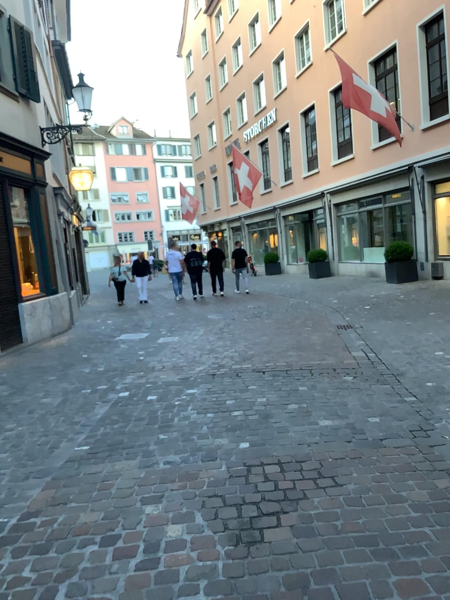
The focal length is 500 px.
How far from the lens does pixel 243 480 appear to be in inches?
111

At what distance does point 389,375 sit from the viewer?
187 inches

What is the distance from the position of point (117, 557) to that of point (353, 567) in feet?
3.30

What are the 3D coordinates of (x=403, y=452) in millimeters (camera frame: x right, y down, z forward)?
(1083, 961, 3039)

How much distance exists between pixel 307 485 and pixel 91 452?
157 cm

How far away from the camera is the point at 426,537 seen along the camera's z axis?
2.17m

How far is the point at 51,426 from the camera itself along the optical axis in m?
4.12

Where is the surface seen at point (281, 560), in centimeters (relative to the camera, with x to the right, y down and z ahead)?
(24, 110, 207)

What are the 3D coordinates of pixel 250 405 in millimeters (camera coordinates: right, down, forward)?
(224, 934, 4191)

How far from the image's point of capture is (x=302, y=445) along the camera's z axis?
10.7 feet

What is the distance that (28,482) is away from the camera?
3107 millimetres

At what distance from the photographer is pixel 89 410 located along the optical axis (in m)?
4.47

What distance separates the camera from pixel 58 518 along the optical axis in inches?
103

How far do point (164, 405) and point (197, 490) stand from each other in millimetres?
1693

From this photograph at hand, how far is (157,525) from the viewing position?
7.97 feet
